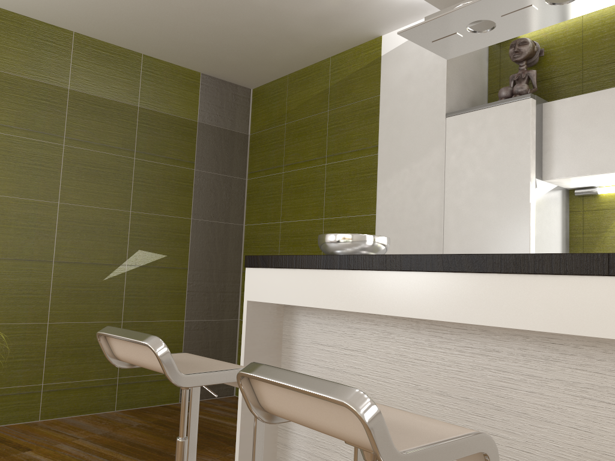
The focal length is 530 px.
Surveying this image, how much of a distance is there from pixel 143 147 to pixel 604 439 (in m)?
3.67

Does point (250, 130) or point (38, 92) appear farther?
point (250, 130)

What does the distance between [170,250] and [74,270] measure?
755mm

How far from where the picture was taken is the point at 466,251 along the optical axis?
10.00 ft

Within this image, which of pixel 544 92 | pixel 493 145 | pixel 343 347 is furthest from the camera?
pixel 544 92

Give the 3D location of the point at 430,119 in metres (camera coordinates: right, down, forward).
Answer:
(0.77, -0.69, 3.32)

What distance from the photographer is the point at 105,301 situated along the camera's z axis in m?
3.94

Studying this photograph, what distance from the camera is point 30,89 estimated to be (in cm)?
366

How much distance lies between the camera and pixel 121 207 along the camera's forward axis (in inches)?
159

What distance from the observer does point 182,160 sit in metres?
4.39

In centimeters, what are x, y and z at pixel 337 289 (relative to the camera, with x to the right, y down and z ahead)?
(11, 21, 189)

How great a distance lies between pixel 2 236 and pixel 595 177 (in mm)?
3595

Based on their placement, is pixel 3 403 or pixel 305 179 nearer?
pixel 3 403

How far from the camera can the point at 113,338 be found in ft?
5.80

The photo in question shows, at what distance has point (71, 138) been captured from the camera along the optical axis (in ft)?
12.5

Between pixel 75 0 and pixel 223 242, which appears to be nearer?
pixel 75 0

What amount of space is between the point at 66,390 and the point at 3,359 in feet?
1.55

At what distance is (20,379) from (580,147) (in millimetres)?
3698

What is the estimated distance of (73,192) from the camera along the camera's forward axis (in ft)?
12.5

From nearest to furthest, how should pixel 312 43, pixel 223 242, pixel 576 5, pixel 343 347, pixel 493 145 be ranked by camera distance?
pixel 576 5 < pixel 343 347 < pixel 493 145 < pixel 312 43 < pixel 223 242

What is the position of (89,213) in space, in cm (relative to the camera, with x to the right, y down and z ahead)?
(-159, -12, 388)

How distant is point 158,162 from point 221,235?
0.82m

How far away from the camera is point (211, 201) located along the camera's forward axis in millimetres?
4561
